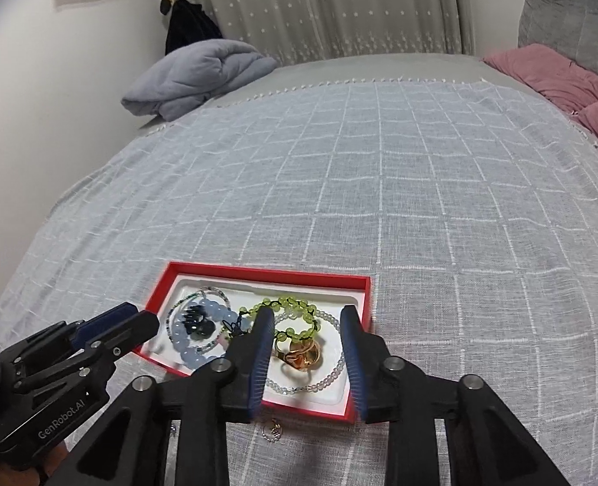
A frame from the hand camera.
Q1. The black clip near (195, 324) is how far from the camera? (Unit: centimetres)
A1. 19.7 centimetres

Q2. What depth would a depth sensor at the camera report for pixel (476, 202)? (Unit: centimetres)
A2. 26.2 centimetres

Q3. Which object has the greater depth, the red box near (362, 300) or pixel (451, 264)?
A3. Pixel (451, 264)

Q4. Note to self: check how much farther pixel (133, 145) is from the camera than pixel (98, 269). (Unit: centimetres)
A4. 48.2 centimetres

